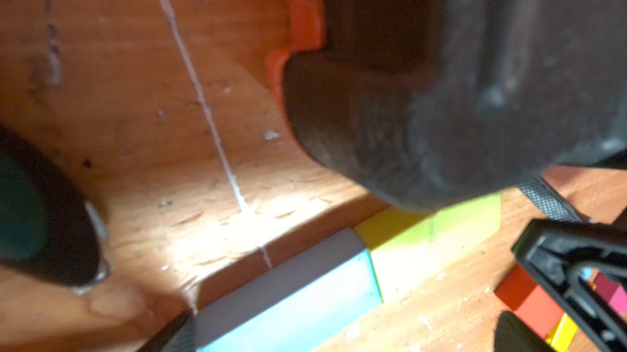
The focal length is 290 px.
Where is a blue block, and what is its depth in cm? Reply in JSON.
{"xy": [263, 327], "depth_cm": 9.0}
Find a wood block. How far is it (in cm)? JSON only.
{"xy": [416, 243], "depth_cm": 10.8}
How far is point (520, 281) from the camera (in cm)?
17.1
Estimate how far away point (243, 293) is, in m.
0.10
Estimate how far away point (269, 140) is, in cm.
8.4
